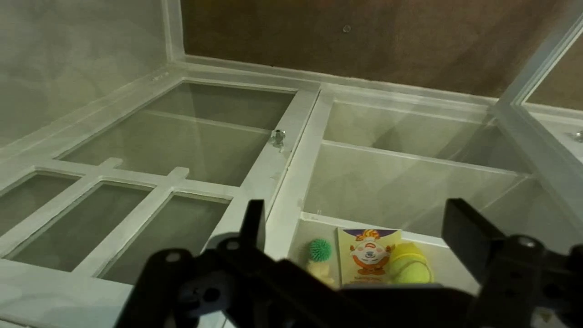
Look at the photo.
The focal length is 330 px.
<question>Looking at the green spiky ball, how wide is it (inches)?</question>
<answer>1.5 inches</answer>
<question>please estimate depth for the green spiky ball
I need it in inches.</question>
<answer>22.2 inches</answer>
